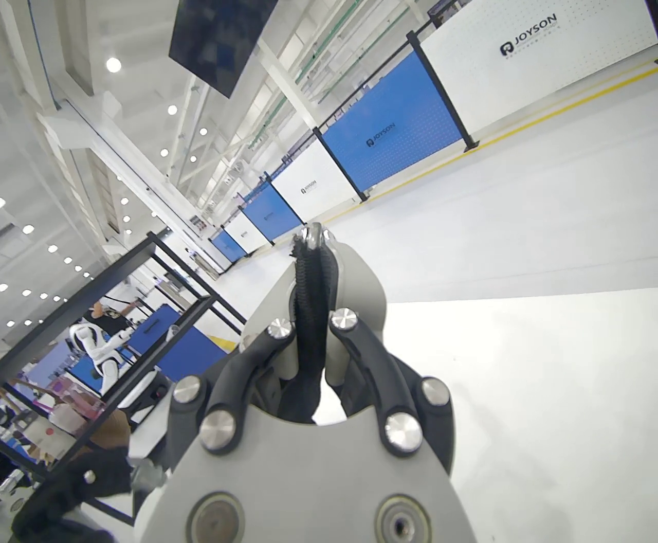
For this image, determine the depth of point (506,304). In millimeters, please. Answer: approx. 310 millimeters
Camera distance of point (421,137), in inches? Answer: approx. 98.2 inches
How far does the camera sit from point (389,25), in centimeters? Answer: approx. 331.8 centimeters
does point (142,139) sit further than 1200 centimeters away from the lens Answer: no
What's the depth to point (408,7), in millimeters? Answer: approx. 3174 millimeters
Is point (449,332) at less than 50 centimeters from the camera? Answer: yes
